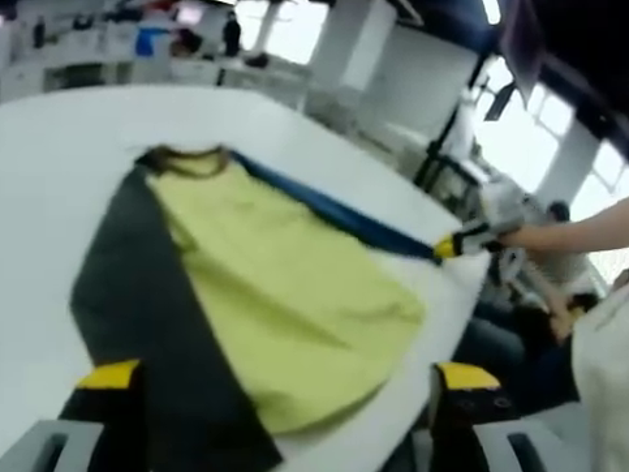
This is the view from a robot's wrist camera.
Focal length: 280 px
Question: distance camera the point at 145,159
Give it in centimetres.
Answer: ~34.4 centimeters

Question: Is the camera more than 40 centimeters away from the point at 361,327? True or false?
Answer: false

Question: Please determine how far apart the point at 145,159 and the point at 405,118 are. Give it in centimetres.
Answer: ~515.4 centimeters

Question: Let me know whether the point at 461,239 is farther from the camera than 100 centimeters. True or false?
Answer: false

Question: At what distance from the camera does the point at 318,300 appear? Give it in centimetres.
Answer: ~28.4 centimeters

